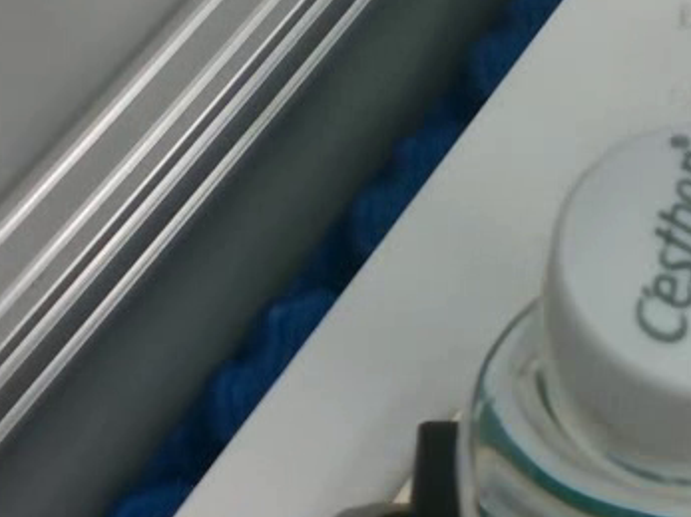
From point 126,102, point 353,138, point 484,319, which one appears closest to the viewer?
point 484,319

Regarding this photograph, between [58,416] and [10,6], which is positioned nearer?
[10,6]

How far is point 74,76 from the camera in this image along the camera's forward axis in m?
0.630

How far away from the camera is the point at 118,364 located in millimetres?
690

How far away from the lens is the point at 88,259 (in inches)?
24.46

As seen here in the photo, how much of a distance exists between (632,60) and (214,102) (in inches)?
8.81

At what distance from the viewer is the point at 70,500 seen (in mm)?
711

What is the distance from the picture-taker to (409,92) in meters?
0.860

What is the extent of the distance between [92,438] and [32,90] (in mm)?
208

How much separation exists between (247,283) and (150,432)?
111 millimetres

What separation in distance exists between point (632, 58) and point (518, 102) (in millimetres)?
59

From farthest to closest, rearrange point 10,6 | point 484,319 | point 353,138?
1. point 353,138
2. point 10,6
3. point 484,319

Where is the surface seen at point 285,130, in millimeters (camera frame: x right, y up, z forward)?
(-36, 78, 736)

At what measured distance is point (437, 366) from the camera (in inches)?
19.50

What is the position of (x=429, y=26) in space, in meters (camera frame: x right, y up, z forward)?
(0.059, 0.163, 0.842)

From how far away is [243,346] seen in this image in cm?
79.7

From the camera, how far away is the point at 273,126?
2.285 feet

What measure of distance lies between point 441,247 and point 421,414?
0.262ft

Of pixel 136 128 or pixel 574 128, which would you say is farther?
pixel 136 128

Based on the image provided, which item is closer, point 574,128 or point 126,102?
point 574,128

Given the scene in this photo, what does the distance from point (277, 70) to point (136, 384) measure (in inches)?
7.96

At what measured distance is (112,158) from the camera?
0.631 meters

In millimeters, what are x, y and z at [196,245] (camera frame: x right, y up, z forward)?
(-86, 8, 706)
